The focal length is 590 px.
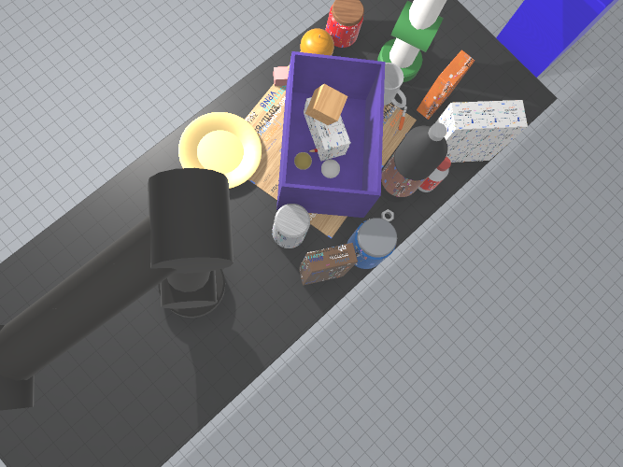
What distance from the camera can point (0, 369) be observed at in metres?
0.798

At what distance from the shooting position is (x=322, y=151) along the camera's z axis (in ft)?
4.360

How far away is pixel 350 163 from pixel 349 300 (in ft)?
2.850

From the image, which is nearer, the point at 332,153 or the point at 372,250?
the point at 372,250

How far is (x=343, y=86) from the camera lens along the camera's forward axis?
136.5cm

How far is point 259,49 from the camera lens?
234.4 centimetres

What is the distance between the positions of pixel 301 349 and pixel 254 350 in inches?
33.31

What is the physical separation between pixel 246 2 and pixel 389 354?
1.496 meters

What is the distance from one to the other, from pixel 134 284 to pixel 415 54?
0.906m

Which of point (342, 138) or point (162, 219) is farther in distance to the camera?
point (342, 138)

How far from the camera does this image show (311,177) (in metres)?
1.360

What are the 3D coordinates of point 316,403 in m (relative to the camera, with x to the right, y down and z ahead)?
(0.016, 0.587, 2.048)

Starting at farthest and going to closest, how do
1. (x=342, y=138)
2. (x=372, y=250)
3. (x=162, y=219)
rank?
(x=342, y=138) > (x=372, y=250) > (x=162, y=219)

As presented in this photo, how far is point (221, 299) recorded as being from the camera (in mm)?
1269

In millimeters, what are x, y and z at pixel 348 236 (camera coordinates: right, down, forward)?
(85, 8, 1343)

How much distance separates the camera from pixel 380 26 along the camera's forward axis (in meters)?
1.483

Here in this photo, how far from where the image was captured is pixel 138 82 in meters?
2.252
